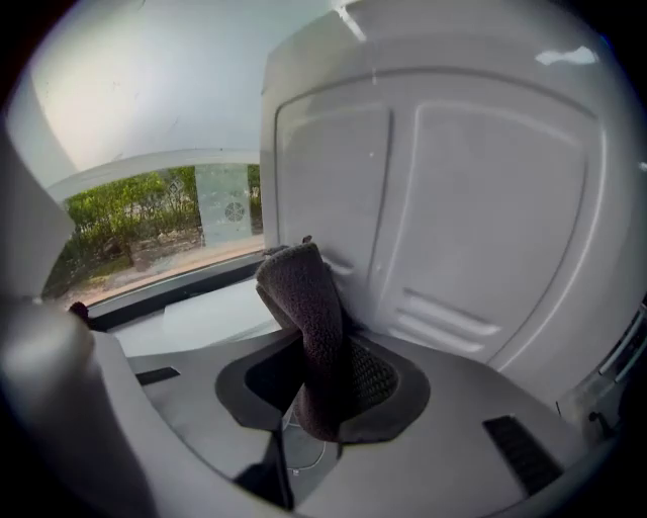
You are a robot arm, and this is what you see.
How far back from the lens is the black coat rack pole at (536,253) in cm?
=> Black coat rack pole not found
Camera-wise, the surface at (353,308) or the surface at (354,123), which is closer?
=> The surface at (354,123)
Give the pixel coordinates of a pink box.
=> No pink box in this image
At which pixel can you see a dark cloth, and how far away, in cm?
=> (309,303), 9.0 cm
